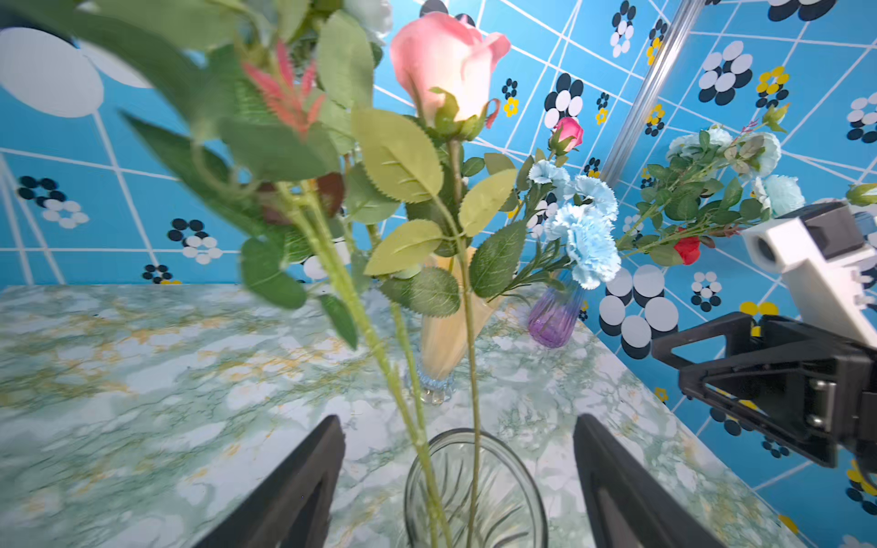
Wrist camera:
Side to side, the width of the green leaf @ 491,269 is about 28 mm.
